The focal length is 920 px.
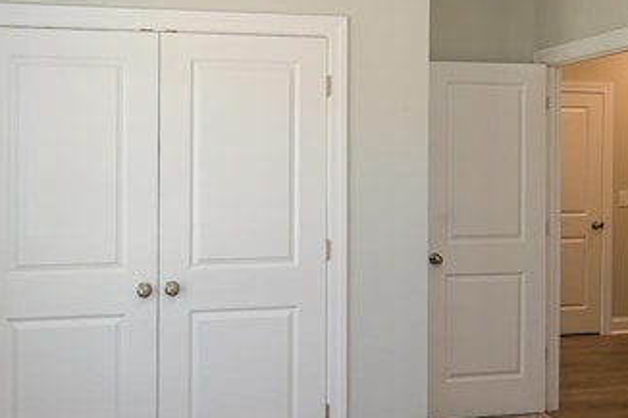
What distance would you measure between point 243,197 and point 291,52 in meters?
0.63

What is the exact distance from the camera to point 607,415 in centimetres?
489

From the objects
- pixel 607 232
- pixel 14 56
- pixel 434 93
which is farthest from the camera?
pixel 607 232

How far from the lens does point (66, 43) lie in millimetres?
3711

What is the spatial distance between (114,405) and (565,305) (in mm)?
4500

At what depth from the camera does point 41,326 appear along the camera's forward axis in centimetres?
372

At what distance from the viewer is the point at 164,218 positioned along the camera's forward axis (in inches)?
149

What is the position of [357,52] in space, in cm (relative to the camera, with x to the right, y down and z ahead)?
(19, -65, 390)

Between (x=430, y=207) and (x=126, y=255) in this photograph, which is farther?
(x=430, y=207)

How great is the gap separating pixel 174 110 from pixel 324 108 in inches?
23.9

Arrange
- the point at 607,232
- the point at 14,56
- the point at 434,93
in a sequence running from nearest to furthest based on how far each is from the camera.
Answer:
the point at 14,56, the point at 434,93, the point at 607,232

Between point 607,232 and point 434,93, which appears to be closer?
point 434,93

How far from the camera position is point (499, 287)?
4893mm

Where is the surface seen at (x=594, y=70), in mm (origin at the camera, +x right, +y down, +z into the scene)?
(2240, -1115, 7215)

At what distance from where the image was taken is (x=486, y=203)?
16.0 ft

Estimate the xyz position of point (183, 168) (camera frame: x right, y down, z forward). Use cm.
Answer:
(-51, -16, 379)

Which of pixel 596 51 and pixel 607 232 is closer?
pixel 596 51

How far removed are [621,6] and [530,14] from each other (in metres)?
0.92

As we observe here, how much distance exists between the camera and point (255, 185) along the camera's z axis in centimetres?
385

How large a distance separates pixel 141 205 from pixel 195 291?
1.34 ft

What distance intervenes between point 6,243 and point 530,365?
109 inches

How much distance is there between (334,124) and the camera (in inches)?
153

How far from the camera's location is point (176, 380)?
12.5 feet
